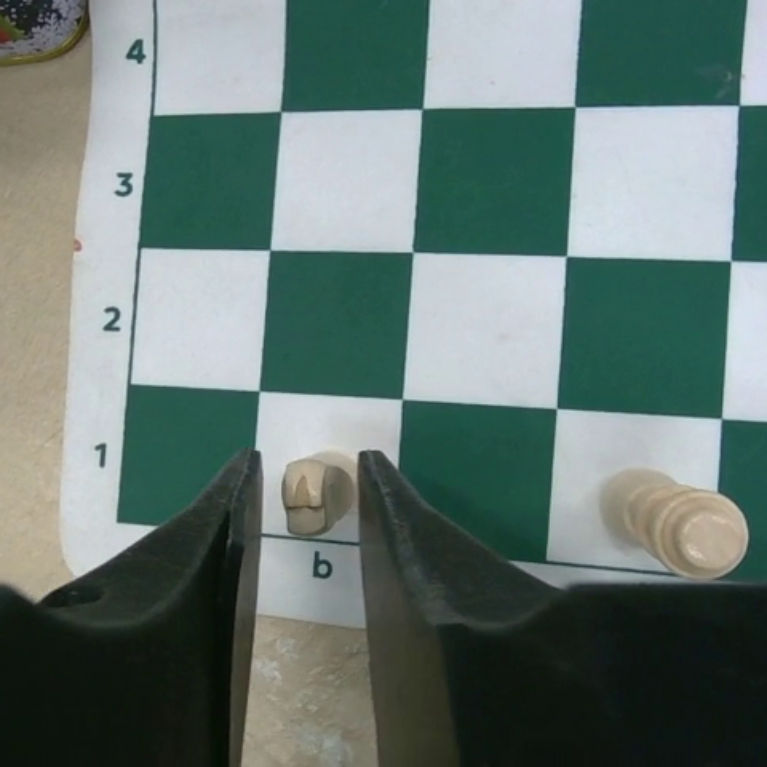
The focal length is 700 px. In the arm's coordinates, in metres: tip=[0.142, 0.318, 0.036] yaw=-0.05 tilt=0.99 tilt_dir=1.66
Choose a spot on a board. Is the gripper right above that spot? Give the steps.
Board: pixel (545, 243)
Going straight down, the gripper lands at: (309, 465)
Offset right in the image ≈ 0.053 m
Offset up in the image ≈ 0.053 m
Image right, in the arm's axes = (cos(yaw), sin(yaw)) = (cos(-0.05), sin(-0.05)) = (0.999, -0.050)
Image up, in the arm's axes = (-sin(yaw), cos(yaw)) = (0.050, 0.999)
Move = offset right × image right + offset up × image up = 0.053 × (0.999, -0.050) + 0.053 × (0.050, 0.999) = (0.056, 0.050) m
New position = tip + move = (0.142, 0.318) + (0.056, 0.050) = (0.198, 0.368) m
Length of the move = √(0.056² + 0.050²) = 0.075 m
Lined up (within 0.02 m)? 0.075 ≥ 0.02, so no
